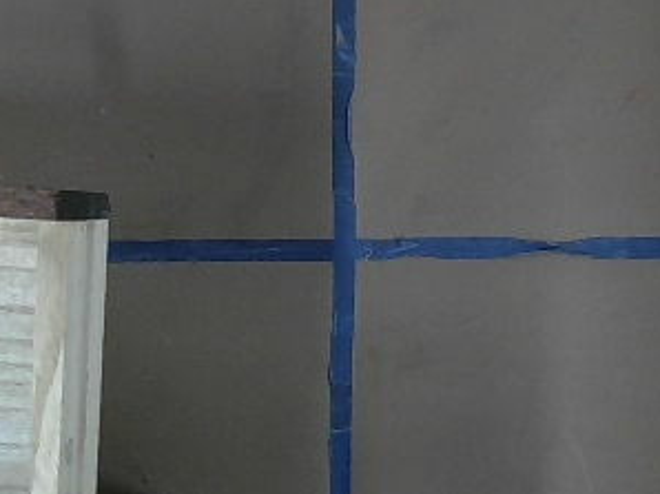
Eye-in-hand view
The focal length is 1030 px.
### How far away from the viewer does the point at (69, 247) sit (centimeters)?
Maybe 29.7 centimeters.

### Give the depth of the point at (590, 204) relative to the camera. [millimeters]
I'd say 471 millimeters.

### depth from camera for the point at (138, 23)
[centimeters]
I'd say 45.4 centimeters.

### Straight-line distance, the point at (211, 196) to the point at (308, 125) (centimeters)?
The distance is about 5.4 centimeters.

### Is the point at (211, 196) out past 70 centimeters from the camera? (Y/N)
N.

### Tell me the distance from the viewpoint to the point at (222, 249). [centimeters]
About 46.7 centimeters from the camera.

